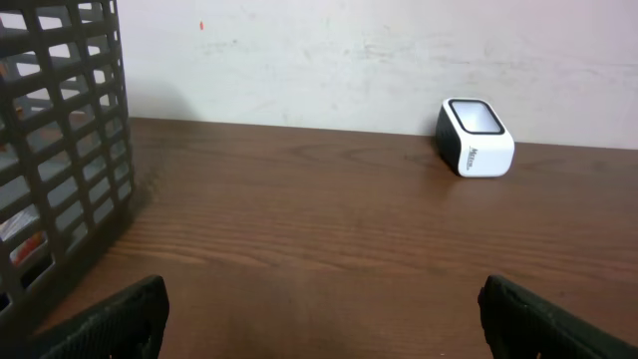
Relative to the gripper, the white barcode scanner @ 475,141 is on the right.
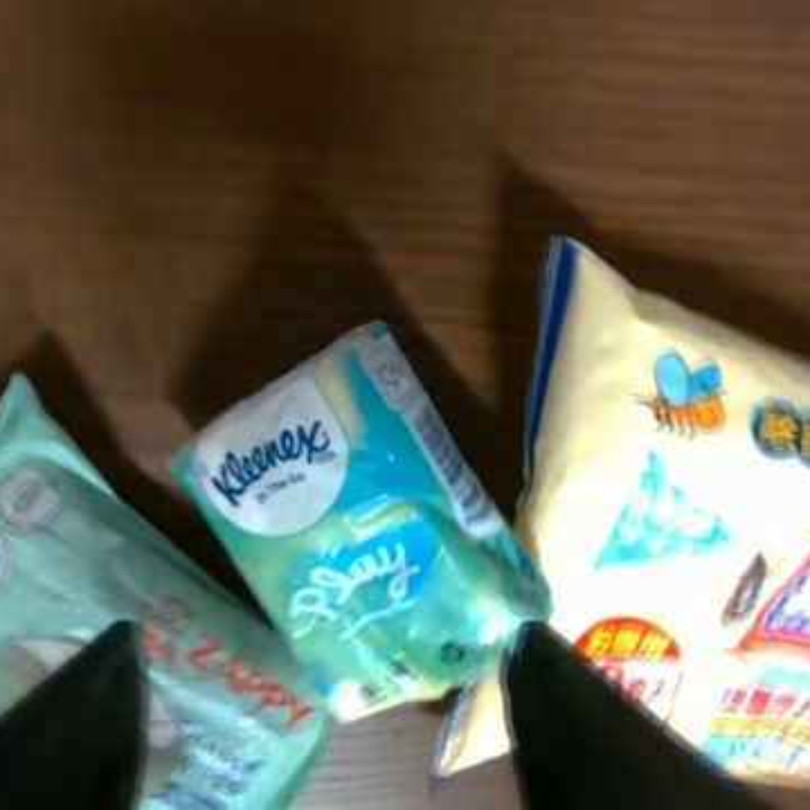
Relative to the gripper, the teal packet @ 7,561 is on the left.
